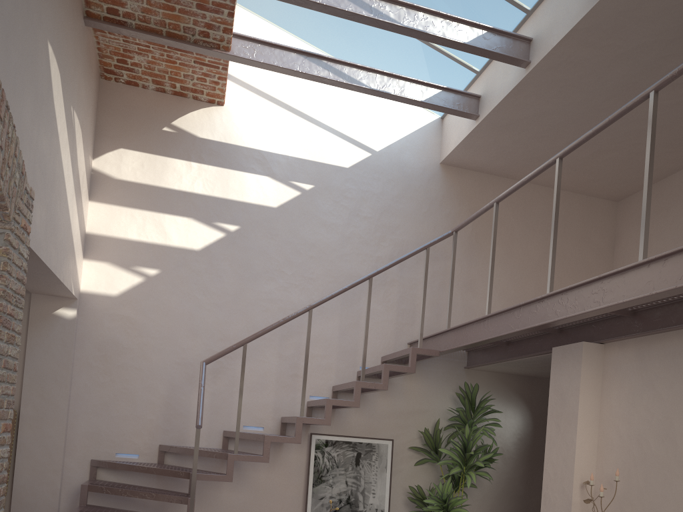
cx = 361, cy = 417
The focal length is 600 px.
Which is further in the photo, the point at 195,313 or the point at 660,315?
the point at 195,313

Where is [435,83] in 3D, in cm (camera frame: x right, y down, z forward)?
(76, -342, 618)

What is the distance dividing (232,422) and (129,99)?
3255mm

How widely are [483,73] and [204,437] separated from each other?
4427mm

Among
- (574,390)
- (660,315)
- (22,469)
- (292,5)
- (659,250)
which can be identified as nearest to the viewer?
(660,315)

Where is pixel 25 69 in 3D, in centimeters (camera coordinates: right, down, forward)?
(-194, -201, 348)

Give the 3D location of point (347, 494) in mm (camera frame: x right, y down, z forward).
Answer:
(-146, 792, 6229)

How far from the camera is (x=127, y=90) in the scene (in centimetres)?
580

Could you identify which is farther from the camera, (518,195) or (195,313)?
(518,195)

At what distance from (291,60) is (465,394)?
11.6 feet

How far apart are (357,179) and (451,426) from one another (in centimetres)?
281

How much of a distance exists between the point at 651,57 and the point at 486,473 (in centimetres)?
371

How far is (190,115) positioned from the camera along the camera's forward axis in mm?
5958

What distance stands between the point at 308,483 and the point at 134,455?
1.71 meters

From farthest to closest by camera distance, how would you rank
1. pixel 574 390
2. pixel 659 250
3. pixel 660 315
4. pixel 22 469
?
pixel 659 250, pixel 22 469, pixel 574 390, pixel 660 315

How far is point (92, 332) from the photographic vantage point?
18.7 feet

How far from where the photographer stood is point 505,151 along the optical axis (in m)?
6.28

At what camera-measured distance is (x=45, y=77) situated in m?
3.91

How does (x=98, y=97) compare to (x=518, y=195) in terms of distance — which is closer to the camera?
(x=98, y=97)

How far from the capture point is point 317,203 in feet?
20.7

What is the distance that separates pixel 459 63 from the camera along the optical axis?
579 cm

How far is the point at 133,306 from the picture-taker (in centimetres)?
580

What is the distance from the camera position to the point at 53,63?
4076 millimetres
